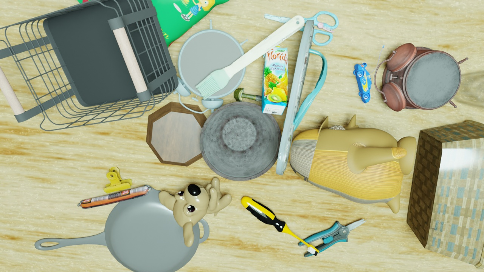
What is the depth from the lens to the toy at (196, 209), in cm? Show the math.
Edges: (177, 224), (229, 194)
True span parallel to the image plane ~ 11.4 cm
Span in pixels = sqrt((229 - 177)**2 + (224 - 194)**2) = 60 px
Focal length ~ 350 px
Distance = focal length * true span / span in pixels = 350 * 11.4 / 60 = 66.5 cm
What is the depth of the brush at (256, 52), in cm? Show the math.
Edges: (199, 92), (304, 21)
True span parallel to the image plane ~ 21.7 cm
Span in pixels = sqrt((304 - 199)**2 + (92 - 21)**2) = 127 px
Distance = focal length * true span / span in pixels = 350 * 21.7 / 127 = 59.8 cm
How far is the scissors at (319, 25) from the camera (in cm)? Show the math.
Edges: (265, 14), (324, 45)
True span parallel to the image plane ~ 12.2 cm
Span in pixels = sqrt((324 - 265)**2 + (45 - 14)**2) = 67 px
Distance = focal length * true span / span in pixels = 350 * 12.2 / 67 = 63.7 cm
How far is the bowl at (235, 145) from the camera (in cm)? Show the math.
Edges: (199, 141), (280, 141)
True span parallel to the image plane ~ 15.0 cm
Span in pixels = 280 - 199 = 81 px
Distance = focal length * true span / span in pixels = 350 * 15.0 / 81 = 64.8 cm
